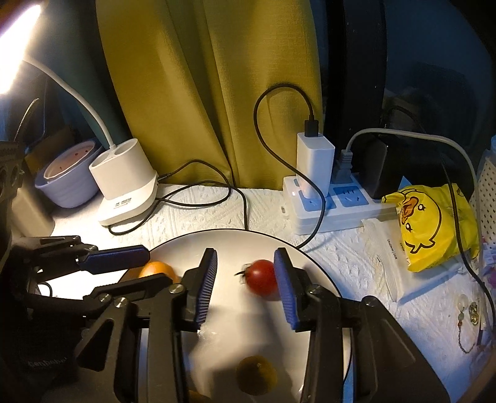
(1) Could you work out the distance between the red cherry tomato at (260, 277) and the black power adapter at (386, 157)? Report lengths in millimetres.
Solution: 160 millimeters
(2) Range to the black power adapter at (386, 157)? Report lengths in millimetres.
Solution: 145 millimeters
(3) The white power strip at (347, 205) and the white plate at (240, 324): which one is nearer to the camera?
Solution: the white plate
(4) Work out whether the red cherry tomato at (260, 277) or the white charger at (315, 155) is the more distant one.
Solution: the white charger
